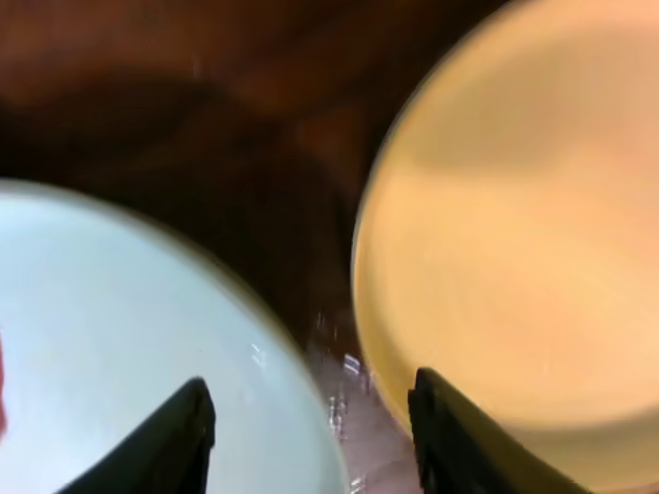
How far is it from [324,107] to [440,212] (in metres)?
0.056

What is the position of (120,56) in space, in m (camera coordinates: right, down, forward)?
(-0.071, -0.065, 0.146)

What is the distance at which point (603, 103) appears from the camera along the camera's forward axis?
0.159 meters

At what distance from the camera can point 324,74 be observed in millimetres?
153

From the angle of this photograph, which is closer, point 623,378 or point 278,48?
point 278,48

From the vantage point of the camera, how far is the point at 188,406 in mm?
78

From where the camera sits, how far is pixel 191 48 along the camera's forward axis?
147 mm

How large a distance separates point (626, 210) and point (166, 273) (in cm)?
17.3

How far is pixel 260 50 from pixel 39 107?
0.079 meters

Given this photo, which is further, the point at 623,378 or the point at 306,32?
the point at 623,378

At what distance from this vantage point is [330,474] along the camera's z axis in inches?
7.56

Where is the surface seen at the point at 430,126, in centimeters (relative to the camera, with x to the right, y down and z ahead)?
(3.4, -4.1, 15.5)

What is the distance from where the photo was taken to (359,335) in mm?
171

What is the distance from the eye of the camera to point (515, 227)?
0.170 metres

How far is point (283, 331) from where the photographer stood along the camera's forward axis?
176 mm

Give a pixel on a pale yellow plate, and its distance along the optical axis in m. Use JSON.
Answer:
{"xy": [564, 261], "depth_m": 0.176}

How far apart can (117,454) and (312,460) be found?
142mm
